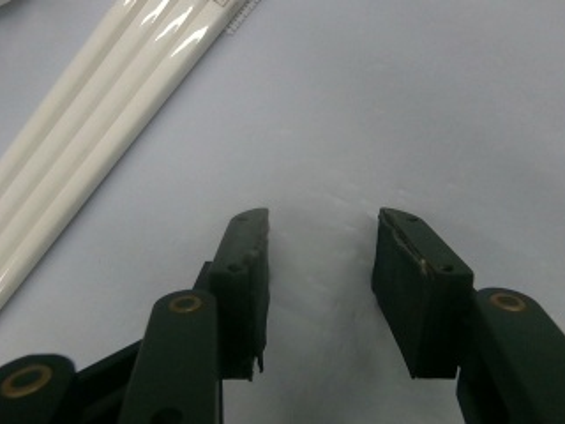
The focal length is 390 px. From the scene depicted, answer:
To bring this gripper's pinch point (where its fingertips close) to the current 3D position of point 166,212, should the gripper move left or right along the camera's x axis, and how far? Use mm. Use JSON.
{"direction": "left", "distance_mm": 44}

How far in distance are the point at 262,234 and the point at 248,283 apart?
0.016 meters

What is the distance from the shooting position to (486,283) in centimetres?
10.8

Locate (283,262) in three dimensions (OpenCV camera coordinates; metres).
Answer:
(0.000, 0.014, 0.110)

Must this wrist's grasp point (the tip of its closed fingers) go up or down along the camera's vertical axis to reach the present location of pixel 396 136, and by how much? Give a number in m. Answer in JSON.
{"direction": "up", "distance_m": 0.029}

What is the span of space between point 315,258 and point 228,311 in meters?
0.045

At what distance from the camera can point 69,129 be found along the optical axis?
0.111 m

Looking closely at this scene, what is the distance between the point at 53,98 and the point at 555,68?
152 mm

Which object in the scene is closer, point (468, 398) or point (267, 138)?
point (468, 398)

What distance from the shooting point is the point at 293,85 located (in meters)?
0.115

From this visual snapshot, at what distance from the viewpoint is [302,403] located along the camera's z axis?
0.106 metres

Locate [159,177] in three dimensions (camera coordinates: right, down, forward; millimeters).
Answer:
(-36, -10, 112)

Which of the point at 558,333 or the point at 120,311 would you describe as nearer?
the point at 558,333

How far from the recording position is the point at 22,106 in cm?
11.5

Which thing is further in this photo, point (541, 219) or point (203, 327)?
point (541, 219)

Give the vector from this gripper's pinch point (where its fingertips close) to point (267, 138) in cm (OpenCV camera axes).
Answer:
(-1.5, -2.8, 0.1)

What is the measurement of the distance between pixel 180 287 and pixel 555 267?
10.8 cm

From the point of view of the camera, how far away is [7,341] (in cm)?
10.8

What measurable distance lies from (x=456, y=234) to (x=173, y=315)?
0.083 metres

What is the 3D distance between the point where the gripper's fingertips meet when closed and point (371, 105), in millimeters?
42

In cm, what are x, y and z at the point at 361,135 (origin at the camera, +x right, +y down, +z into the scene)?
(2.3, -2.3, 11.4)

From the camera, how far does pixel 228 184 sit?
11.2cm

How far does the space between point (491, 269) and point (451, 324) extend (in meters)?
0.050

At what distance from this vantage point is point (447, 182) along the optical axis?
112 millimetres

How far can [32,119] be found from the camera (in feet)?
0.372
